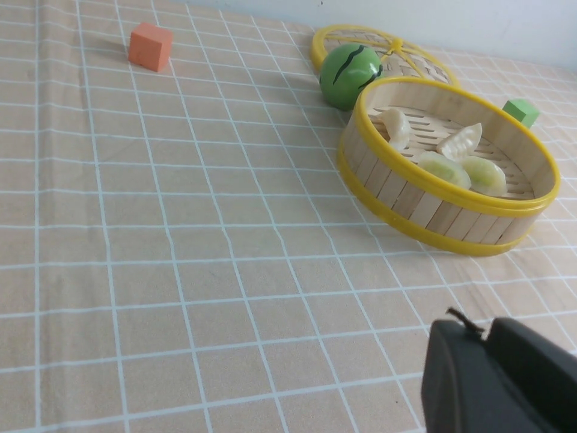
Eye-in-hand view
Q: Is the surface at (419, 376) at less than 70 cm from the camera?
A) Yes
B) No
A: A
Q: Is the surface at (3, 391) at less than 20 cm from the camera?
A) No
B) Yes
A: A
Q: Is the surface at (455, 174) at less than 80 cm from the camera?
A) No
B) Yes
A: B
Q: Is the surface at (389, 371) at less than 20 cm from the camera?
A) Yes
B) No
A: B
